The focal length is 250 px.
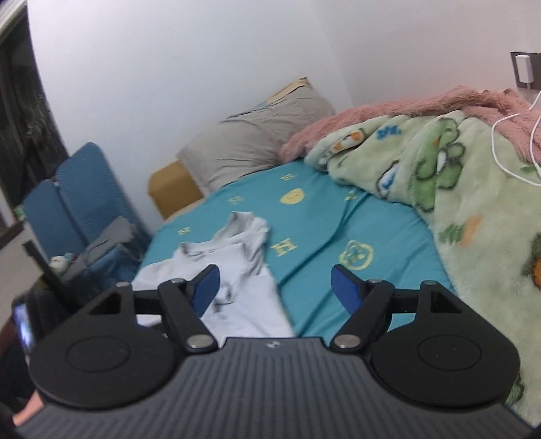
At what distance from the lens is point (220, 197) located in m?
0.888

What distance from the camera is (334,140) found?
65.1 cm

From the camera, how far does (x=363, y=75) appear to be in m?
0.966

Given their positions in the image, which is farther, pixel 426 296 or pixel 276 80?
pixel 276 80

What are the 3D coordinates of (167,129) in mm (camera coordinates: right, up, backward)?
(-527, 396, -1120)

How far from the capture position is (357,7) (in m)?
0.702

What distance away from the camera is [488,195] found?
0.231 metres

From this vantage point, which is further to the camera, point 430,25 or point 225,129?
point 225,129

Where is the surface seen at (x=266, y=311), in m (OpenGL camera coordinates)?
(-0.012, -0.151, -0.349)

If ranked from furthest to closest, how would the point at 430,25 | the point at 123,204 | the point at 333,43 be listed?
the point at 123,204, the point at 333,43, the point at 430,25

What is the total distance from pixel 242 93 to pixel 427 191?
100.9 centimetres

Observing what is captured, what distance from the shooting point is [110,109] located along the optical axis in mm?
1026

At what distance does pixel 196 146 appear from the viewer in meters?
1.018

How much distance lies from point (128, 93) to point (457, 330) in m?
1.391

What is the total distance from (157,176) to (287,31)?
972mm

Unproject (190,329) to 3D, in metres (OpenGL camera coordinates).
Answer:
(-0.023, -0.033, -0.062)

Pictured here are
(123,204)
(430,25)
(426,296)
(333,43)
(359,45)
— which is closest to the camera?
(426,296)

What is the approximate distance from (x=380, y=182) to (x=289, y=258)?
251 mm

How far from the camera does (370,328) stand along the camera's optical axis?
6.2 centimetres

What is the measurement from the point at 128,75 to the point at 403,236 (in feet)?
4.389

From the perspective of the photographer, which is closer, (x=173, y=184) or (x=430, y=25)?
(x=430, y=25)

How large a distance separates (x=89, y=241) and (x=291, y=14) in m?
1.678

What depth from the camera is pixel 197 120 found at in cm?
112.9
